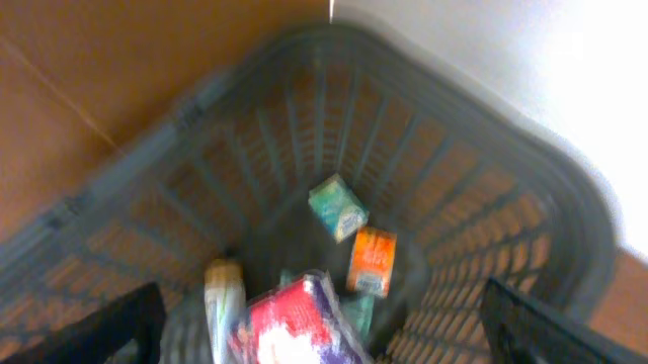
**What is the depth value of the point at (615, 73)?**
353 mm

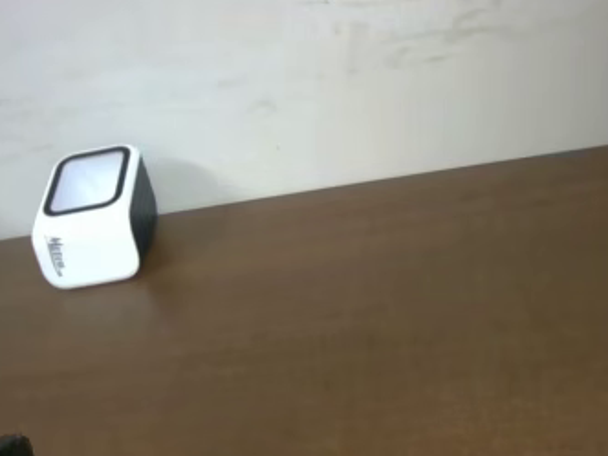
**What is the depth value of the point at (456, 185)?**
577 mm

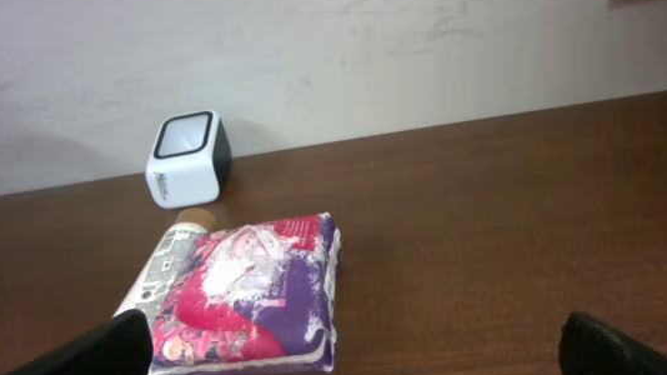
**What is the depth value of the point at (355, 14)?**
539 mm

